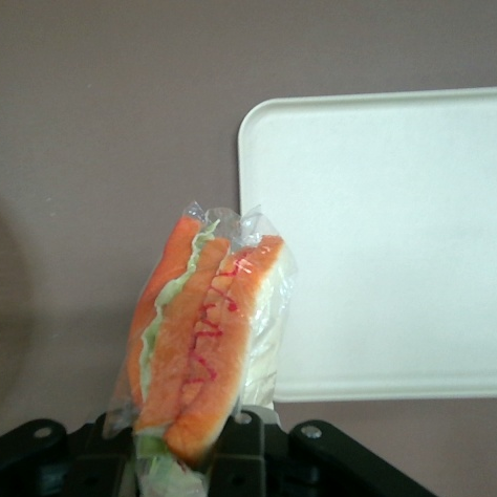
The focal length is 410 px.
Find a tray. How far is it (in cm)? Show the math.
Position in the image: (411, 199)
Edges: (396, 93), (403, 397)
Apparent span = sqrt((403 - 396)^2 + (397 - 93)^2) = 304 px
Actual span: about 26.9 cm
Depth = focal length * actual span / apparent span = 410 * 26.9 / 304 = 36.3 cm
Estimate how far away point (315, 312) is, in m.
0.36
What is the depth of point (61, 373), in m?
0.38
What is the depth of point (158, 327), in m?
0.13
